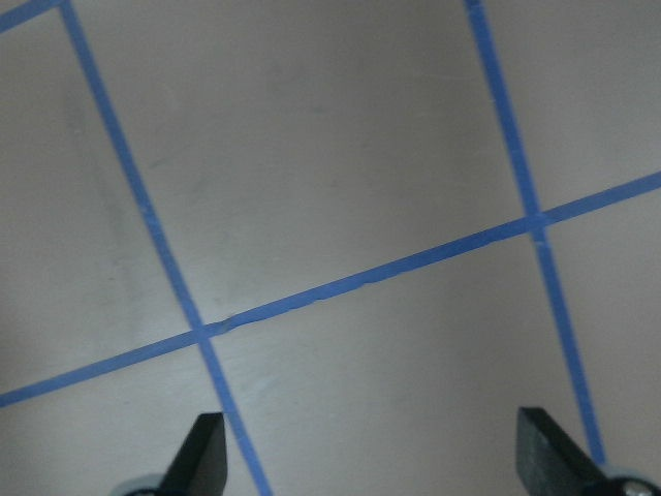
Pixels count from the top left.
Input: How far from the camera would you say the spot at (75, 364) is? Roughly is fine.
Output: 35 cm.
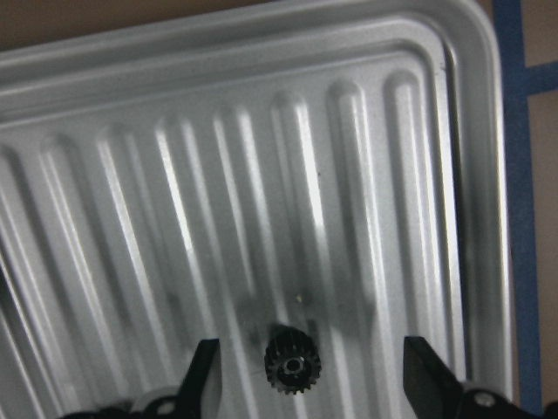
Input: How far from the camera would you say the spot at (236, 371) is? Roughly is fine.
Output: 17 cm.
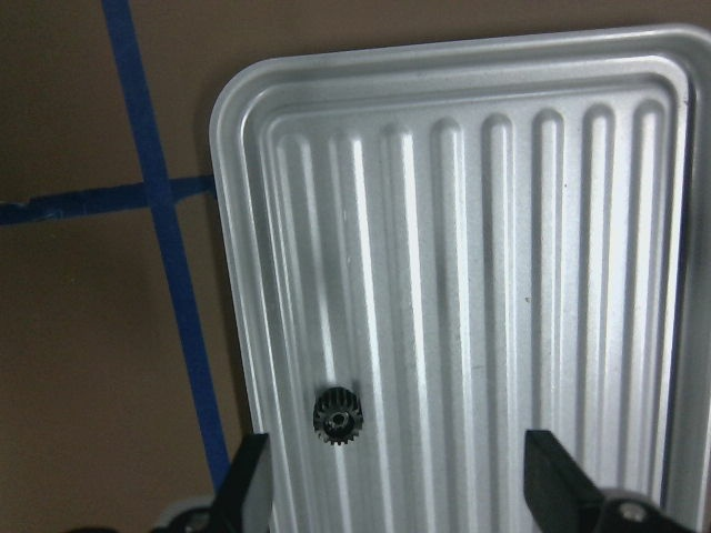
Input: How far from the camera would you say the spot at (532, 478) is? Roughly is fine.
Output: 13 cm.
